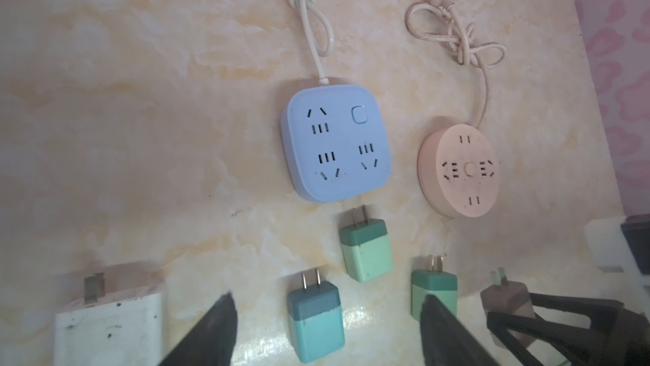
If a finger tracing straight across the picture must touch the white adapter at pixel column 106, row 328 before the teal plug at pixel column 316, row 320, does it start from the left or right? Left.
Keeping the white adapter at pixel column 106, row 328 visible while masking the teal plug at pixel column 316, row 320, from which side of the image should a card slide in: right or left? Right.
